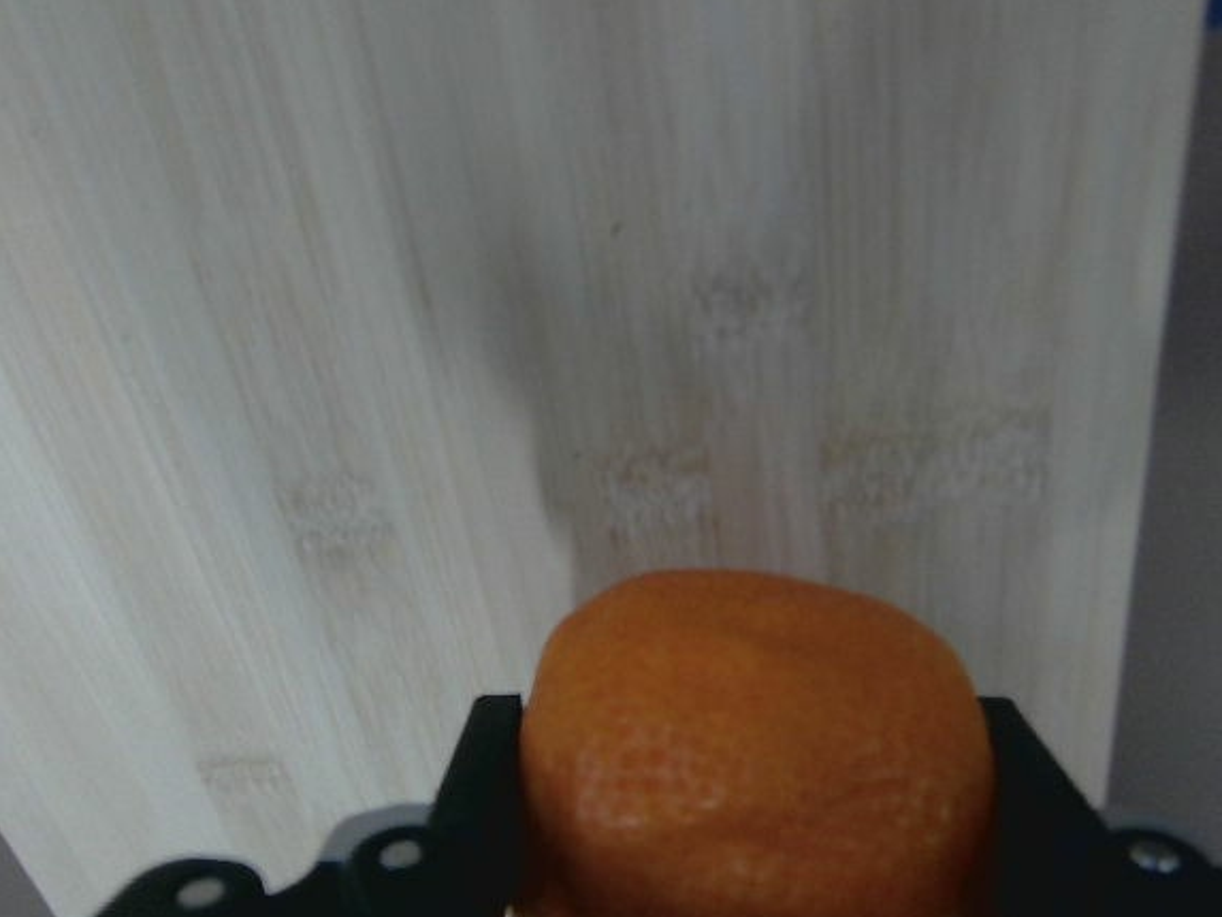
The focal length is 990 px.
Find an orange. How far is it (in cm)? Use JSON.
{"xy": [756, 751], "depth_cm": 11.7}
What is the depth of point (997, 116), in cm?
18.0
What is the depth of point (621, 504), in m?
0.218
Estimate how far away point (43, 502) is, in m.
0.217
